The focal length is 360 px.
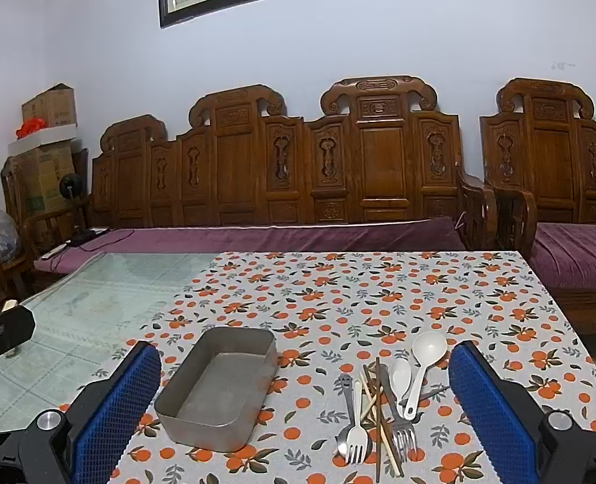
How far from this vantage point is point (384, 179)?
1505 millimetres

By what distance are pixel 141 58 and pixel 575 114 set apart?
7.595ft

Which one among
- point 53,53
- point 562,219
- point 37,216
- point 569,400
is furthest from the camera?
point 53,53

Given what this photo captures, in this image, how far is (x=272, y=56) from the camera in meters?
1.552

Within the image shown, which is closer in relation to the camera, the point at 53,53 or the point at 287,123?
the point at 287,123

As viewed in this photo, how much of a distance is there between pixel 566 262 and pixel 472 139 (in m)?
0.766

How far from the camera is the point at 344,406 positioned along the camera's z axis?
441 mm

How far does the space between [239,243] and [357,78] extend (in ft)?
2.974

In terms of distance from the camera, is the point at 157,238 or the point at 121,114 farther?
the point at 121,114

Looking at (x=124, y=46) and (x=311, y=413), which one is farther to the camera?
(x=124, y=46)

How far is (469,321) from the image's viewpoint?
1.908 ft

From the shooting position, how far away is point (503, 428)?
2.83 inches

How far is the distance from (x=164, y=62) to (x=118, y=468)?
1953mm

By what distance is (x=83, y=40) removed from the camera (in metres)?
1.788

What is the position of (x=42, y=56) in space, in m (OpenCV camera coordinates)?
(-1.968, -1.437, 1.916)

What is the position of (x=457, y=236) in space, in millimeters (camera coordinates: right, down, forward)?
(600, -22, 1241)

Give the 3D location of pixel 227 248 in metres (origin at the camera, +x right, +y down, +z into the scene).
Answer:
(-0.285, 0.024, 1.417)

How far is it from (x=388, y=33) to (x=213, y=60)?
882 mm

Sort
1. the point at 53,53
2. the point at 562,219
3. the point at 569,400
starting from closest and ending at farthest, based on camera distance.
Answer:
the point at 569,400, the point at 562,219, the point at 53,53

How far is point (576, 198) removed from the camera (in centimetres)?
123.1

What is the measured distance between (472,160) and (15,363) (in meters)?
1.783

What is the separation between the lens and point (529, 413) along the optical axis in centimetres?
7.0

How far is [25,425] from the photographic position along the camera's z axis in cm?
39.7
